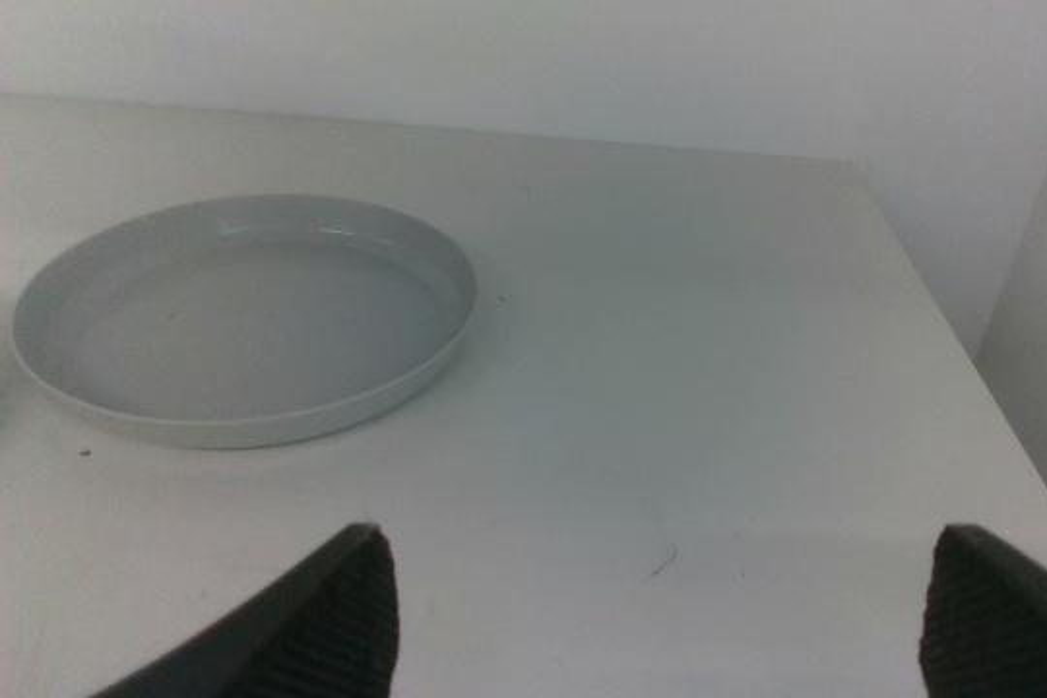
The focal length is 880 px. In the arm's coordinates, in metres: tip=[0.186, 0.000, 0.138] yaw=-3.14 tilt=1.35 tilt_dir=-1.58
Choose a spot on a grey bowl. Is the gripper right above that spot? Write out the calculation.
Grey bowl: pixel (245, 318)
Going straight down, the gripper lands: below the image
Error right in the image ≈ -0.170 m
Error up in the image ≈ 0.257 m
Image right, in the arm's axes = (cos(yaw), sin(yaw)) = (cos(-3.14), sin(-3.14)) = (-1.000, -0.002)
Image up, in the arm's axes = (-sin(yaw), cos(yaw)) = (0.002, -1.000)
Move = error right × image right + error up × image up = -0.170 × (-1.000, -0.002) + 0.257 × (0.002, -1.000) = (0.171, -0.257) m
New position = tip + move = (0.186, 0.000) + (0.171, -0.257) = (0.357, -0.257) m
Distance to move = √(0.171² + (-0.257)²) = 0.309 m
Lined up (within 0.02 m)? 0.309 ≥ 0.02, so no
